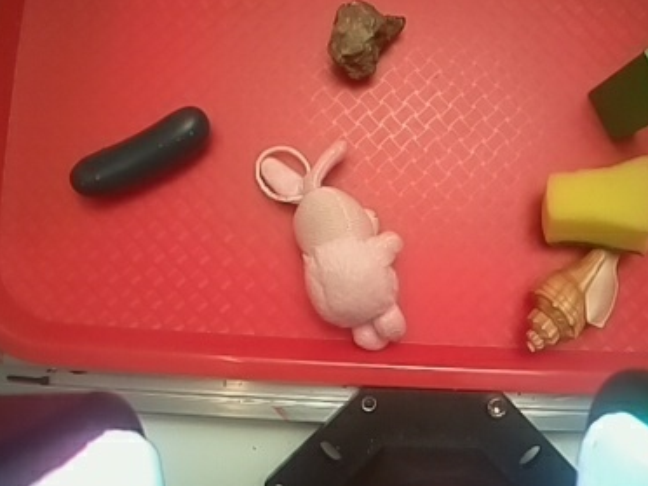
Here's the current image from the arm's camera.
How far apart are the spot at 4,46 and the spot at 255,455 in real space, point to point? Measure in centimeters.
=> 25.3 centimeters
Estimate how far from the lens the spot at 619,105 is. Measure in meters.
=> 0.269 meters
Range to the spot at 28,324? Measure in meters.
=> 0.294 meters
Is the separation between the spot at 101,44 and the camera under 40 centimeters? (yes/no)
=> Yes
